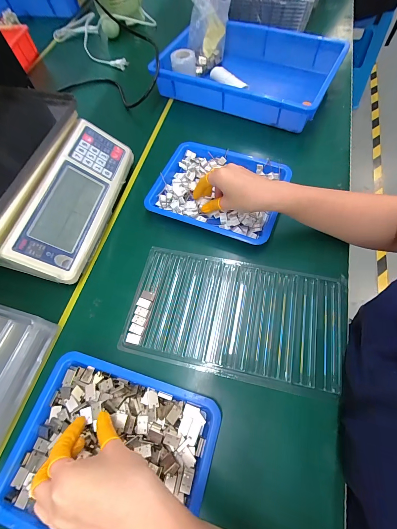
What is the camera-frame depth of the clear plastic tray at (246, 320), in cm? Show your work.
Edge pixels: (131, 305), (346, 340)
Physical span across the line of sight ≈ 31.1 cm
Span in the image = √((346 - 131)² + (340 - 305)²) = 218 px
Focal length ≈ 250 px
Depth = focal length × physical span / span in the image = 250 × 31.1 / 218 = 35.7 cm
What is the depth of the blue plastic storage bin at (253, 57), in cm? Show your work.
Edge pixels: (159, 54), (329, 86)
Physical span across the line of sight ≈ 39.3 cm
Span in the image = √((329 - 159)² + (86 - 54)²) = 173 px
Depth = focal length × physical span / span in the image = 250 × 39.3 / 173 = 56.8 cm
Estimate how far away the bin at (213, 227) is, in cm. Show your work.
Edge pixels: (158, 176), (277, 215)
Physical span across the line of sight ≈ 21.9 cm
Span in the image = √((277 - 158)² + (215 - 176)²) = 125 px
Depth = focal length × physical span / span in the image = 250 × 21.9 / 125 = 43.8 cm
